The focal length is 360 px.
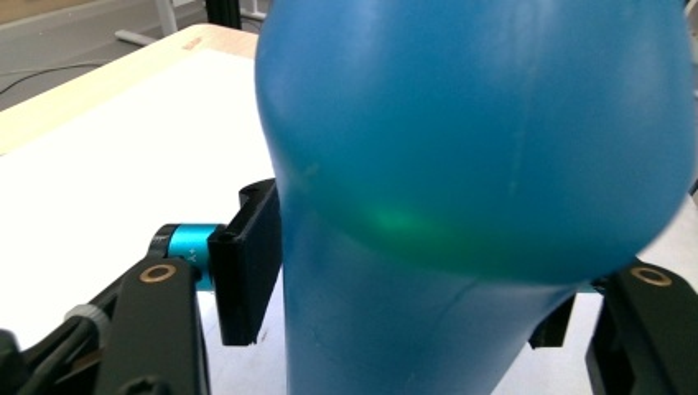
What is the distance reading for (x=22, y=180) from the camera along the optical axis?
9.24 inches

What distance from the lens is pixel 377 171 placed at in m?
0.046

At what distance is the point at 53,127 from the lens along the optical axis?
306 mm

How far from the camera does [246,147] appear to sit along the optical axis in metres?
0.287

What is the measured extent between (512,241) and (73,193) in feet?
0.896

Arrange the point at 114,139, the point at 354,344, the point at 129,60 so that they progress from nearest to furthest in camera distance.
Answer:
the point at 354,344
the point at 114,139
the point at 129,60

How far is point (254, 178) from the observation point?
260 millimetres

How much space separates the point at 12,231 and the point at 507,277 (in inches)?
10.47

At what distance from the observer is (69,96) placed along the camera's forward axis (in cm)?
34.8

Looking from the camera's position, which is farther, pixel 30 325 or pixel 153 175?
pixel 153 175

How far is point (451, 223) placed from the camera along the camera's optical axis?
0.045 meters

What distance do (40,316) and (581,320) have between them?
281mm

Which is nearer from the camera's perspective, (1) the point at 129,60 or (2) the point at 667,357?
(2) the point at 667,357

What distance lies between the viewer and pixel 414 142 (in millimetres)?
44

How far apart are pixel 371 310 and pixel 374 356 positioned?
18mm

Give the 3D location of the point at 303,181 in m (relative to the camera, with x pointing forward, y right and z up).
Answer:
(0.051, -0.006, 0.002)

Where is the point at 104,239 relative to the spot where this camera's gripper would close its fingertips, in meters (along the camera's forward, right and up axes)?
(0.093, -0.152, -0.017)

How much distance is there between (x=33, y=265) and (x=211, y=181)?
0.106 m

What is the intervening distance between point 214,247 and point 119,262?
15.6 centimetres

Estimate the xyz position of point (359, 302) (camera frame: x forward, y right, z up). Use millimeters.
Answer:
(60, 2, -18)

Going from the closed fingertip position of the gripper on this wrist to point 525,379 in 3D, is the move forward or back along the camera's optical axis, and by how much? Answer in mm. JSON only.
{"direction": "forward", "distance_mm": 58}

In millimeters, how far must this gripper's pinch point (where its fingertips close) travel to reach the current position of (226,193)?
162

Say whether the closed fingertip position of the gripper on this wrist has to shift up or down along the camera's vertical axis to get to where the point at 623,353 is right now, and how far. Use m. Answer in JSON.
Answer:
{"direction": "down", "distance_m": 0.018}

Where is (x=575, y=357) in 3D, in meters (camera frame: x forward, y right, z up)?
(0.183, 0.116, -0.083)

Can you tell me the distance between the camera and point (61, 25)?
6.594ft

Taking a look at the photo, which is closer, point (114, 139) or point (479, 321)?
point (479, 321)

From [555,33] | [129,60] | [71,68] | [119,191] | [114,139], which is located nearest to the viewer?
[555,33]
